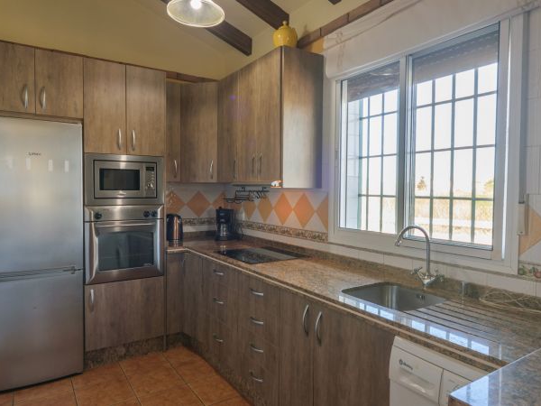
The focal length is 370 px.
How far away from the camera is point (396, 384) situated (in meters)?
1.35

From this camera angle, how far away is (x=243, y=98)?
2.97m

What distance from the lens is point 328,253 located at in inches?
104

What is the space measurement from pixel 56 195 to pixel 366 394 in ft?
7.80

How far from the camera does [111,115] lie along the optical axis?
2.90 m

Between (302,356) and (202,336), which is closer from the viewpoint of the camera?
(302,356)

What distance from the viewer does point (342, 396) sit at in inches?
63.4

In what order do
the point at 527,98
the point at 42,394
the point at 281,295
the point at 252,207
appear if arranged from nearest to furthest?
the point at 527,98 → the point at 281,295 → the point at 42,394 → the point at 252,207

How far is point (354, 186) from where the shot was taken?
8.47 feet

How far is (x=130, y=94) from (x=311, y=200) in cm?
167

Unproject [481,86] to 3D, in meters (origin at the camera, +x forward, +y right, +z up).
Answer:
(1.82, 1.04, 0.57)

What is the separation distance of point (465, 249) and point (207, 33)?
3.12m

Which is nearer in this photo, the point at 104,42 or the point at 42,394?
the point at 42,394

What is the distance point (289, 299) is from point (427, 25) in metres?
1.60

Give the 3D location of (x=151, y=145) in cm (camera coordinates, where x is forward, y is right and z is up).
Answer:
(306, -98, 47)

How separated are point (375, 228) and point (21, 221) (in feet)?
7.81

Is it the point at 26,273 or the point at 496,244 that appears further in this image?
the point at 26,273

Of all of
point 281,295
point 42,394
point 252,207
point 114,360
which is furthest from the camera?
point 252,207

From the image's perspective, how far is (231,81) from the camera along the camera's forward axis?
316 cm

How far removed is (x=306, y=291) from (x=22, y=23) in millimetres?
3080

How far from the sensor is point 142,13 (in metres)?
3.50

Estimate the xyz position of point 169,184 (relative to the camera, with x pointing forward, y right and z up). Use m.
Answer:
(3.68, -1.00, 0.18)

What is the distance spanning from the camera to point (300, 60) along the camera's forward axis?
102 inches
